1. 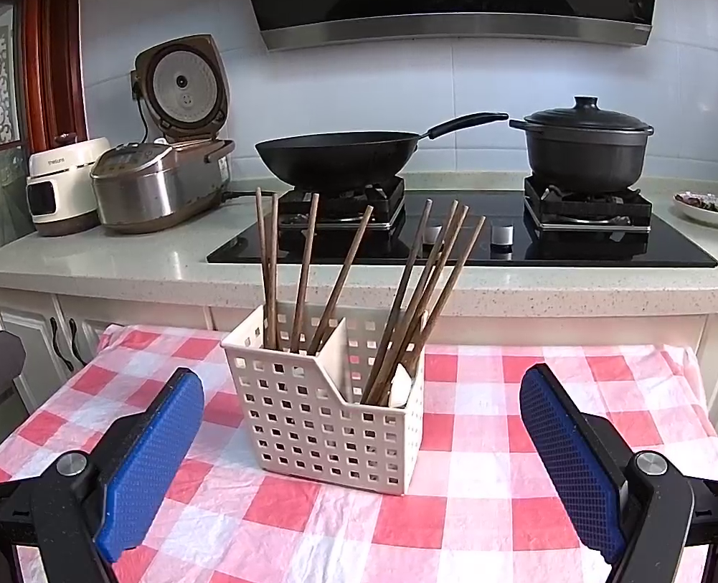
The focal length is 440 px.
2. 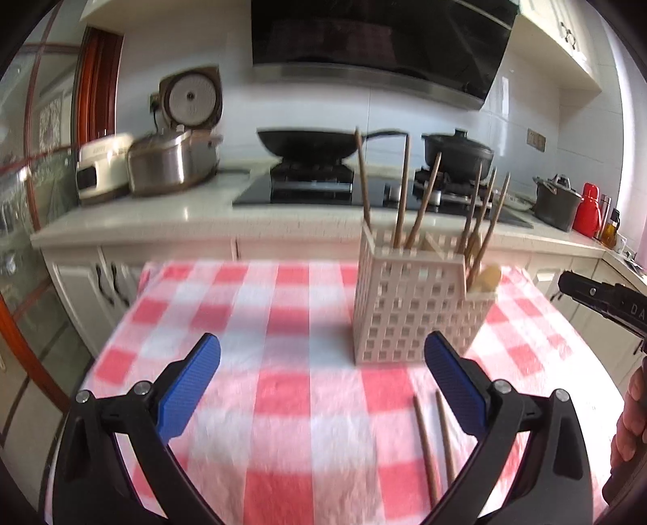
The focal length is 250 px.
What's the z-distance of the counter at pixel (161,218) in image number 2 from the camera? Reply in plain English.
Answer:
The counter at pixel (161,218) in image number 2 sits about 42.3 cm away.
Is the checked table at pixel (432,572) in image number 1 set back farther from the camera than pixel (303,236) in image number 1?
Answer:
No.
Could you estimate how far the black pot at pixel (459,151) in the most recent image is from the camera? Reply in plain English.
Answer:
The black pot at pixel (459,151) in the most recent image sits about 56.8 cm away.
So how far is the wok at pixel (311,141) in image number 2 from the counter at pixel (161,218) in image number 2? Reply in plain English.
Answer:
~37.6 cm
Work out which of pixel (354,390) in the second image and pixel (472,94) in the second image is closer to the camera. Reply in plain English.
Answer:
That's pixel (354,390) in the second image.
